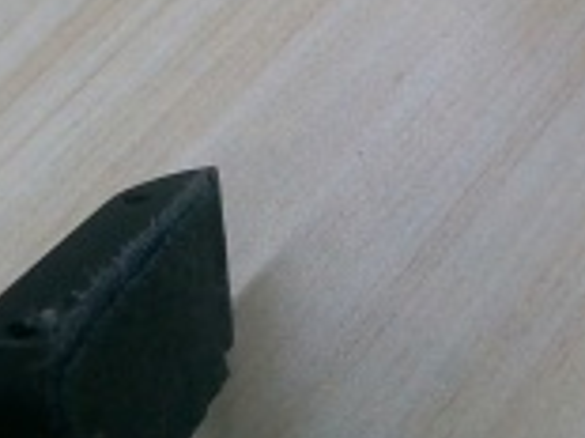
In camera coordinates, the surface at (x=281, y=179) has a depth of 117 mm.
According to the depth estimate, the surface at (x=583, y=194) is 107 mm from the camera.
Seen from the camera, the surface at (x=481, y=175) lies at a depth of 111 mm.
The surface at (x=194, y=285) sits 86 mm from the camera.
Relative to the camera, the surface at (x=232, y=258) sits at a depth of 113 mm.
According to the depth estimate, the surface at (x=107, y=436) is 71 mm from the camera.
